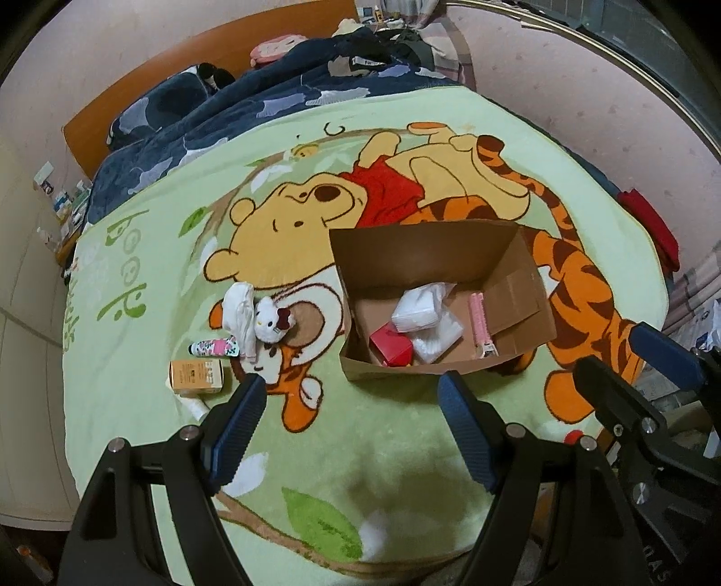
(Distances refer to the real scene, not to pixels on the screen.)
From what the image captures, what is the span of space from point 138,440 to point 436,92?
134.5cm

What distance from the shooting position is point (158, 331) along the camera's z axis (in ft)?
1.476

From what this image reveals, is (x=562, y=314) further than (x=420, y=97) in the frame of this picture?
No

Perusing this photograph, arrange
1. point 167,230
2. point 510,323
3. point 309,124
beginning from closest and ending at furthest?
1. point 510,323
2. point 167,230
3. point 309,124

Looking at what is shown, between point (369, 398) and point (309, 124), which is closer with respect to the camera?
point (369, 398)

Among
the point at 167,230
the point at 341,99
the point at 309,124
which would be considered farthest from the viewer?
the point at 341,99

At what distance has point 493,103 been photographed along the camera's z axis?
760mm

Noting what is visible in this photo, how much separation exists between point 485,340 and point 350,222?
0.318 m

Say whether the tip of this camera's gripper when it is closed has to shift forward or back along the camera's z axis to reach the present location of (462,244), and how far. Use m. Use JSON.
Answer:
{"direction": "forward", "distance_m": 0.192}

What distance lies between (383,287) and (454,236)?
15.3 cm

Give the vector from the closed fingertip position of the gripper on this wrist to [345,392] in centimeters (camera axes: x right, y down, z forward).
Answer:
(-1.0, 9.4, 24.5)

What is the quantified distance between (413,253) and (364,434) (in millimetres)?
248

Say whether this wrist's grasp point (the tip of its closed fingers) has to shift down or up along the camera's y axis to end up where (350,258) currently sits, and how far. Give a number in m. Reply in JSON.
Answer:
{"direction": "up", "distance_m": 0.087}

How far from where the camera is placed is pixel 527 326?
0.937ft

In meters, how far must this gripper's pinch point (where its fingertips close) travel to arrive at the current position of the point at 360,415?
0.259

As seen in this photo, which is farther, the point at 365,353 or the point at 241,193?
the point at 241,193

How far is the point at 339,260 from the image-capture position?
337 millimetres

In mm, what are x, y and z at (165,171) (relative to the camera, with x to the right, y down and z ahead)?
(-666, -459, 737)

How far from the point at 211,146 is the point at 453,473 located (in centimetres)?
107.8

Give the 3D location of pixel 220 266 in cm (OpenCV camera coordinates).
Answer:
(-26.4, -6.9, 50.2)

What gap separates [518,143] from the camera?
61.9 cm

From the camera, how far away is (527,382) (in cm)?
34.7

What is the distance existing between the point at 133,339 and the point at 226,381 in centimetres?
26.6

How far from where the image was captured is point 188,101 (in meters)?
0.993

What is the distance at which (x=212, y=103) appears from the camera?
33.97 inches

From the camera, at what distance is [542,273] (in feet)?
1.423

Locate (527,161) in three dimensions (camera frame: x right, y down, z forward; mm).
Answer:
(477, -382, 577)
